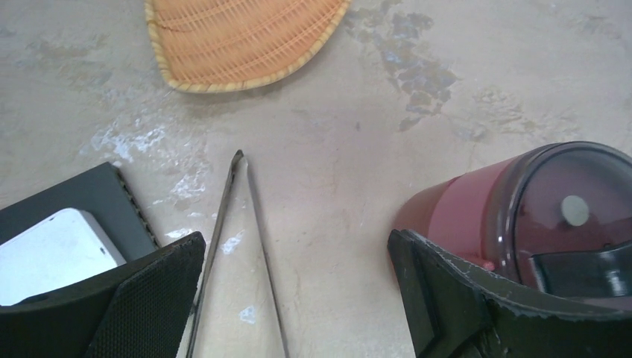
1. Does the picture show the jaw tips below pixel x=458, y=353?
No.
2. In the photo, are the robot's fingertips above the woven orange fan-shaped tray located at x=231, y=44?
No.
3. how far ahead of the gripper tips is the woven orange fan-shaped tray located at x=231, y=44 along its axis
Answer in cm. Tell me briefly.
27.0 cm.
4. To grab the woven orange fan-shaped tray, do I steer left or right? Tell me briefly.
From what I can see, left.
